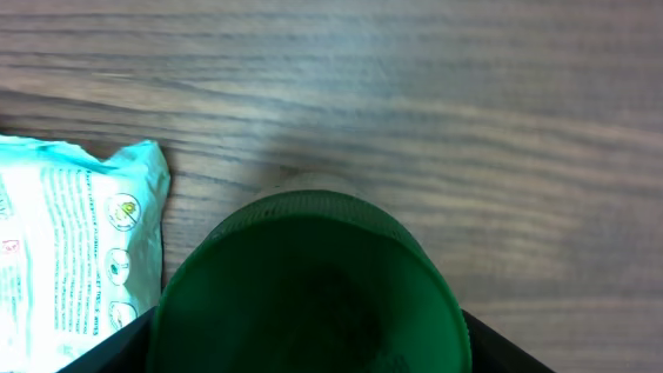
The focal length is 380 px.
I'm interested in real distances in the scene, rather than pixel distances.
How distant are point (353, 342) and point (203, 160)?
0.348 ft

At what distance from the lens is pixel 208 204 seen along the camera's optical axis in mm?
154

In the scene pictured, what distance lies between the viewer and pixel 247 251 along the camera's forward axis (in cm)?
7.0

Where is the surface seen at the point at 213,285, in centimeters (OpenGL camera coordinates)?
(-2.2, -1.8, -7.0)

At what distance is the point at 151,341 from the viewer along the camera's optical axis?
7.4 cm

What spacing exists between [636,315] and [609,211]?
0.162 feet

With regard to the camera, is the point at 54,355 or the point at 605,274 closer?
the point at 54,355

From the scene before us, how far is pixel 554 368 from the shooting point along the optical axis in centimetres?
17.3

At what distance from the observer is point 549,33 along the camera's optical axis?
0.160 meters

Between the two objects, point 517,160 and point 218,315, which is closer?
point 218,315

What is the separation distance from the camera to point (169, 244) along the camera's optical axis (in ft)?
0.508

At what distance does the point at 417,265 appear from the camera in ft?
0.234

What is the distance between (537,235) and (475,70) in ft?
0.248

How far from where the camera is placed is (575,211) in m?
0.168

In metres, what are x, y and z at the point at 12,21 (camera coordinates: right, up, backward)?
(-0.125, 0.064, -0.142)

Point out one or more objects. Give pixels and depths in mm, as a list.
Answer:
- teal packet (47, 270): 130 mm
- green lid (307, 294): 71 mm

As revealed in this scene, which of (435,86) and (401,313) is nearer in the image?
(401,313)

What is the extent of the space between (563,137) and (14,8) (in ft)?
0.748
